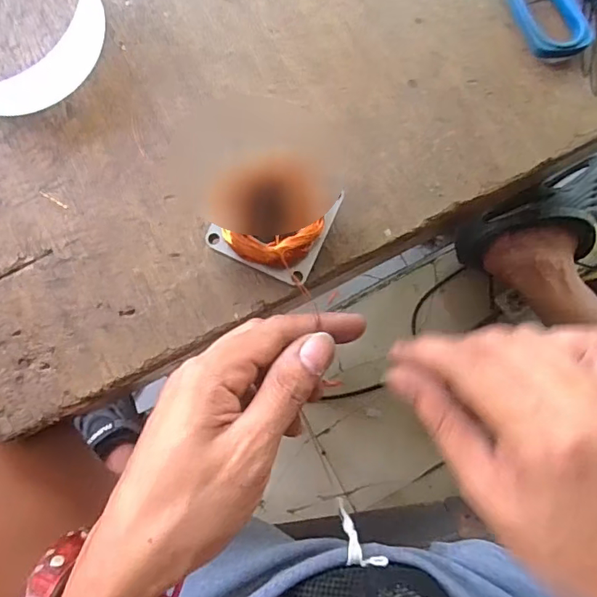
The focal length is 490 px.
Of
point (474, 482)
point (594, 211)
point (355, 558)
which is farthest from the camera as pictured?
point (594, 211)

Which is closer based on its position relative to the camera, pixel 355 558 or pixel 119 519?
pixel 119 519

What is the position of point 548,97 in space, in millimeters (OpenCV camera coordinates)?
(156, -126, 306)

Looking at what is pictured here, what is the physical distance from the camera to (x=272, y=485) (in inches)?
29.60

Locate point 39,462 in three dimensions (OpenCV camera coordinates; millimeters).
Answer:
(-165, 104, 310)

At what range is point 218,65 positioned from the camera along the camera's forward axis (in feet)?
0.985

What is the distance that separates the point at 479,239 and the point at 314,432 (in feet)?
1.246

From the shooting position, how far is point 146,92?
0.970 ft

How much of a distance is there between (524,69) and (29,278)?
0.332 metres

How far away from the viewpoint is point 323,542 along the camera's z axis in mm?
427

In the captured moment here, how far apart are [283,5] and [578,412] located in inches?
11.13

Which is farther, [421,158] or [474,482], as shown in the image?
[421,158]

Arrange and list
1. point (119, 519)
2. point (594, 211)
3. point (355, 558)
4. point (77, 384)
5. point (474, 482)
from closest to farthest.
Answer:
point (119, 519) < point (474, 482) < point (77, 384) < point (355, 558) < point (594, 211)

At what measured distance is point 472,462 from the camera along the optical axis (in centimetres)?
22.8

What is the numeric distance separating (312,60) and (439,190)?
114 mm

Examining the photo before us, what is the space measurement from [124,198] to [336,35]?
0.556 feet

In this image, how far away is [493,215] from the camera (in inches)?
28.31

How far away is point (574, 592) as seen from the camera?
0.671ft

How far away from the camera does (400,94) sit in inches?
11.77

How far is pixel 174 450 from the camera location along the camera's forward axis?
20.3 cm

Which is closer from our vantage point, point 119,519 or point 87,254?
point 119,519

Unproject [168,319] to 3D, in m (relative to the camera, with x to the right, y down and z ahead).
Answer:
(-0.077, 0.012, 0.285)

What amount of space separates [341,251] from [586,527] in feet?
0.555
